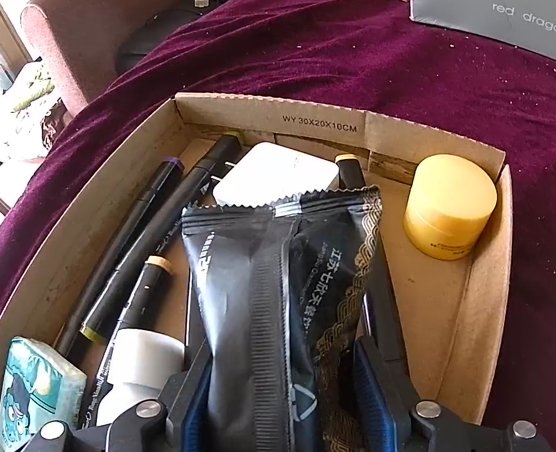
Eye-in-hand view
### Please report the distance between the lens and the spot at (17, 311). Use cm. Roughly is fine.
13 cm

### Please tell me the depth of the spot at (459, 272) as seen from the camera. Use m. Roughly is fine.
0.14 m

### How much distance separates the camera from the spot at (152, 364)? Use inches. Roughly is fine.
4 in

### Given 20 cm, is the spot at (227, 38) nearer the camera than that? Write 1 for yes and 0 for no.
0

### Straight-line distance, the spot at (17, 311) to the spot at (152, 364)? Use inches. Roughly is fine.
4 in

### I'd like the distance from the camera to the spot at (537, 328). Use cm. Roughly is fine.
12 cm

